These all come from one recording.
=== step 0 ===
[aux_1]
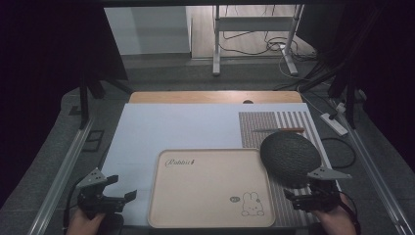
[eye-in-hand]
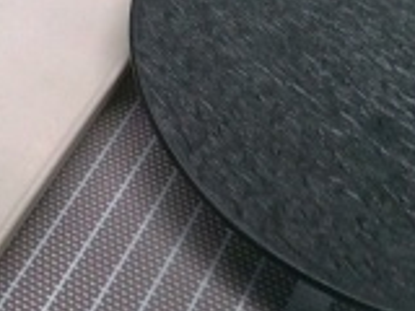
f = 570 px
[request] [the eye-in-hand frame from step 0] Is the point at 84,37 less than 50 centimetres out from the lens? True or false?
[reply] True
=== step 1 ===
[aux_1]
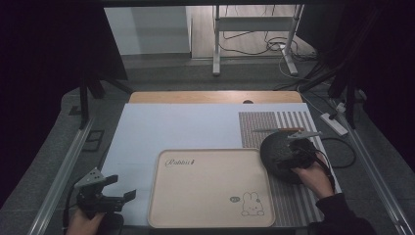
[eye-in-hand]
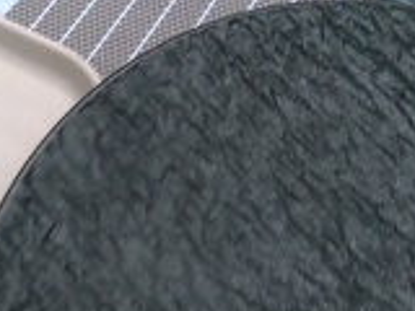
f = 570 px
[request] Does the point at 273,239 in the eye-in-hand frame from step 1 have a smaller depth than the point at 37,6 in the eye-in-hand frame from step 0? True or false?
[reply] True
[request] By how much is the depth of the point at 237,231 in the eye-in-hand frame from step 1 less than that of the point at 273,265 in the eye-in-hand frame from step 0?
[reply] 2.6 centimetres
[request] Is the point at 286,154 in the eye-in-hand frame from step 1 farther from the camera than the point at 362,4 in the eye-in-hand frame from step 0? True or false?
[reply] False
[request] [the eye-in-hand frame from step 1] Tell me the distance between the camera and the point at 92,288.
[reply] Roughly 13.9 centimetres
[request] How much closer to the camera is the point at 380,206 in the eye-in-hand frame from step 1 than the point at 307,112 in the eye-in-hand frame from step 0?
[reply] 2.8 centimetres
